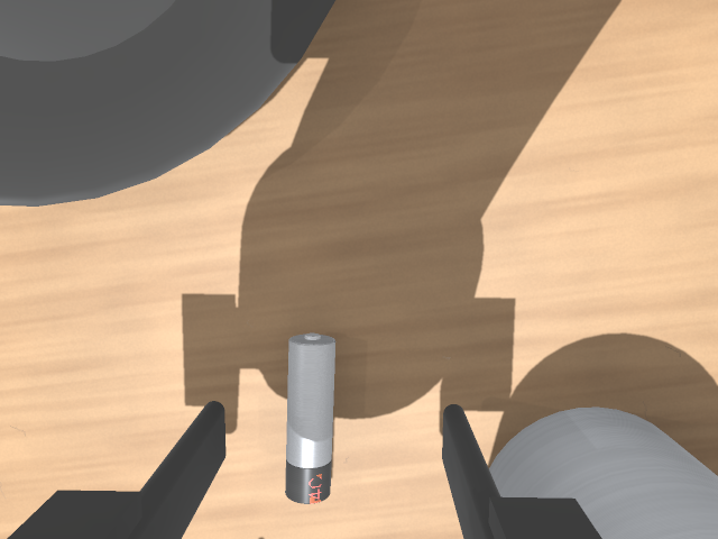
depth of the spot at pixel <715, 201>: 6.9 in
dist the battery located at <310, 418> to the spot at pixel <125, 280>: 2.9 in
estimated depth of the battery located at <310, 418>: 6.8 in
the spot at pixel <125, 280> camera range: 7.2 in
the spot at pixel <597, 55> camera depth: 6.7 in
